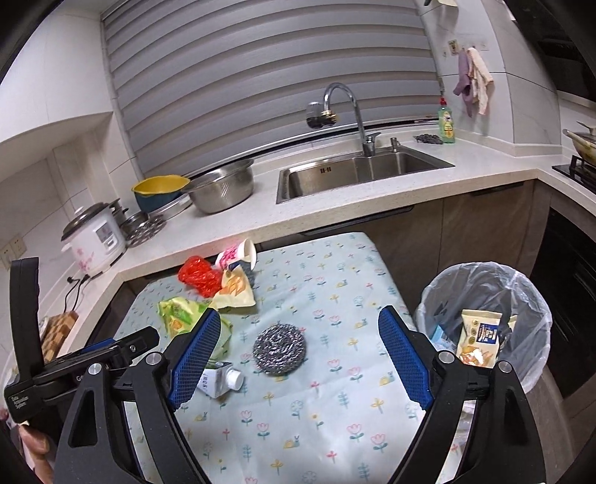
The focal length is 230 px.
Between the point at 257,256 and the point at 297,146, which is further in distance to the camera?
the point at 297,146

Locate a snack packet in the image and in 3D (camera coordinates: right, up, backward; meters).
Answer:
[479, 335], at (0.344, -0.163, -0.321)

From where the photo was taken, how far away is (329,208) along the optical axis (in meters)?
0.520

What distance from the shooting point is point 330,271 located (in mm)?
437

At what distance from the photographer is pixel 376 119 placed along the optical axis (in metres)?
0.954

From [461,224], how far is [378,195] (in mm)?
315

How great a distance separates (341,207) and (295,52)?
831 millimetres

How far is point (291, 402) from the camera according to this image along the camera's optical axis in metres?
0.242

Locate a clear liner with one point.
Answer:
(484, 290)

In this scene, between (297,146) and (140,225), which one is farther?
(297,146)

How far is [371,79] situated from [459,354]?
3.705 ft

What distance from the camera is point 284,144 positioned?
1007 millimetres

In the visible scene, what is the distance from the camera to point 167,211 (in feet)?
2.785

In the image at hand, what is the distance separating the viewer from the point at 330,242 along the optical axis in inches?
20.69

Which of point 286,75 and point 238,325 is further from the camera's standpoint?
point 286,75

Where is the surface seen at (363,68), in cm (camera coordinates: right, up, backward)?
(29.6, 85.2, -80.4)

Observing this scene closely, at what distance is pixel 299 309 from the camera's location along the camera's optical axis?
377 millimetres

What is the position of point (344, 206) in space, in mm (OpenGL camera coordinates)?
(101, 101, -518)

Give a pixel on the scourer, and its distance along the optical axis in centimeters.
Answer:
[279, 348], 28.1 centimeters

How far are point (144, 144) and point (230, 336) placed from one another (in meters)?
1.131
